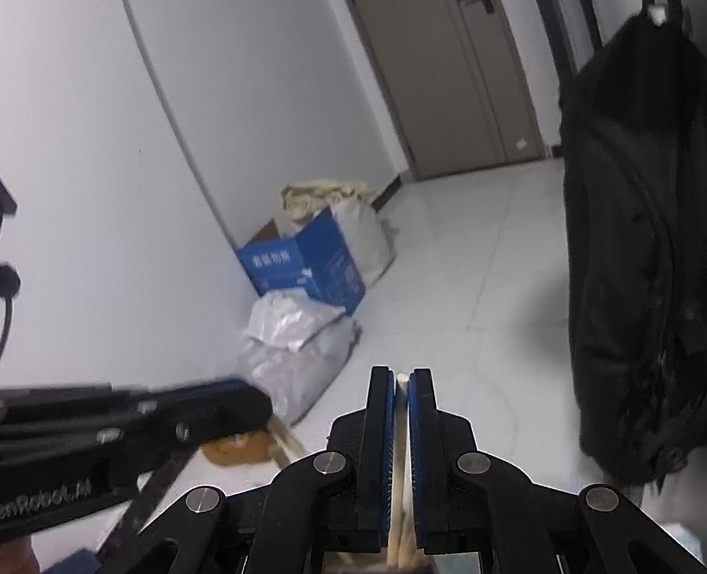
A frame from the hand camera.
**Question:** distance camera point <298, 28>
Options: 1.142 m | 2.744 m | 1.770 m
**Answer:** 1.770 m

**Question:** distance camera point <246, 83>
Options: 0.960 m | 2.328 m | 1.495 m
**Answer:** 1.495 m

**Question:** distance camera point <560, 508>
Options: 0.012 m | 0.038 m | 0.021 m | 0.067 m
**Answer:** 0.067 m

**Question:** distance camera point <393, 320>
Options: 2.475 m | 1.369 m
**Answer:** 1.369 m

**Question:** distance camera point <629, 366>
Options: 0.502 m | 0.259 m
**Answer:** 0.259 m

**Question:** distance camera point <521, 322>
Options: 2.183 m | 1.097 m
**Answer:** 1.097 m

